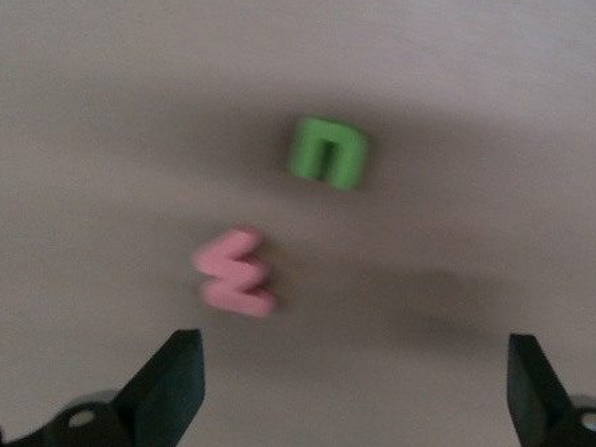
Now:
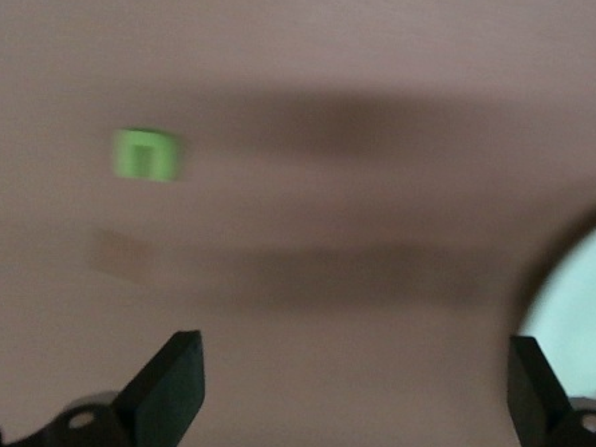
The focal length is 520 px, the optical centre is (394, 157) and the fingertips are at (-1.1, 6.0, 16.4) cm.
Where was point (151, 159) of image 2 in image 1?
[335, 160]
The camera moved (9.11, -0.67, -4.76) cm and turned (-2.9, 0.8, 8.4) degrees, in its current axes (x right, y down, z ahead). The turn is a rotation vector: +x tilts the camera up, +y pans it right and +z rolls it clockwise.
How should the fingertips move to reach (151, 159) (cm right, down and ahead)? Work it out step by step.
Same point in image 1: (335, 160)
Lens distortion: small
Without the rotation = (335, 160) rotated by (2.9, -0.8, -8.4) degrees = (327, 143)
Disparity in x = 327 − 151 = 176 px
Pixels from centre = 327 − 394 = -67 px
Depth = (focal length × move right − pixels from centre × move ahead) ÷ disparity = (520 × 9.11 − (-67) × (-4.76)) ÷ 176 = (4737.2 − 318.92) ÷ 176 = 4418.28 ÷ 176 = 25.1 cm
Right of the camera = (x − centre x) × depth ÷ focal length = (151 − 394) × 25.1 ÷ 520 = -11.7 cm
Down from the camera = (y − centre y) × depth ÷ focal length = (159 − 157) × 25.1 ÷ 520 = 0.1 cm
From the fingertips = (right, down, depth) − fingertips = (-11.7, 0.1, 25.1) − (-1.1, 6.0, 16.4) = (-10.6, -5.9, 8.7) cm
Between the fingers? no
